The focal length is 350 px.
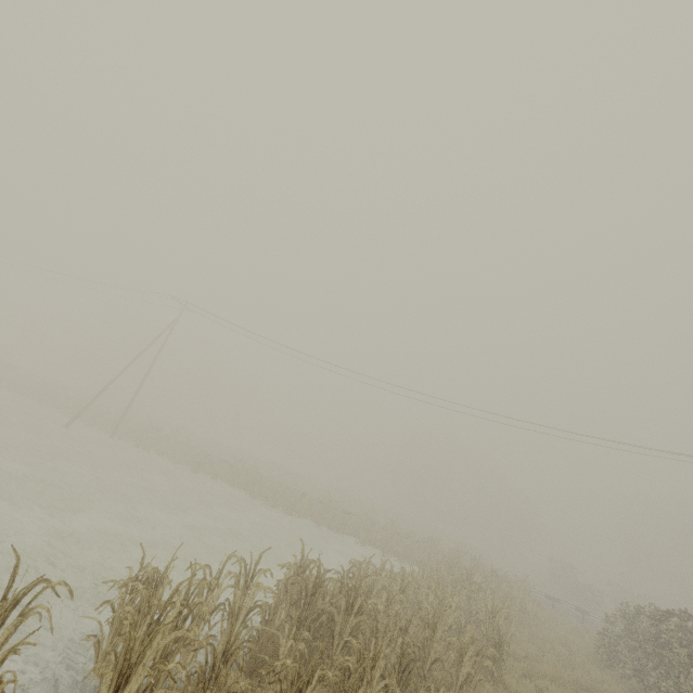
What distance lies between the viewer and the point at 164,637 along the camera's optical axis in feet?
14.4

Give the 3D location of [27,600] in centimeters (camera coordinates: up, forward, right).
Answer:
(-480, 654, -601)

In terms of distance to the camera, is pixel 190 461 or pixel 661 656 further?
pixel 190 461

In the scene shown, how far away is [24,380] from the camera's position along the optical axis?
3196cm

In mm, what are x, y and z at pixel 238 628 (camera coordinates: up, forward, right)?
(-5069, 6212, -1937)

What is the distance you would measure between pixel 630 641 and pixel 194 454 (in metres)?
27.8

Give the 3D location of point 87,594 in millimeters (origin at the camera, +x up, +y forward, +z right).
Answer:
(-5339, 7425, -5544)

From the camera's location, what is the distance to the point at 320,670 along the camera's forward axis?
448cm

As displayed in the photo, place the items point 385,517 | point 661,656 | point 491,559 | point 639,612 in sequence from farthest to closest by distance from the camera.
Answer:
point 491,559 > point 385,517 > point 639,612 > point 661,656

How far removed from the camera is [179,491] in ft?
68.9

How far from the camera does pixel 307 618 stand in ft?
22.3

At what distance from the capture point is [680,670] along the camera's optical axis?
34.7 ft

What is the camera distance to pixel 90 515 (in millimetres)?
12113

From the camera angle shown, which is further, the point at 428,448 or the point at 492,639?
the point at 428,448

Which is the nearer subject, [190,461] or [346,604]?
[346,604]

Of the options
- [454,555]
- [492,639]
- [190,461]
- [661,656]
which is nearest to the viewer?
[492,639]
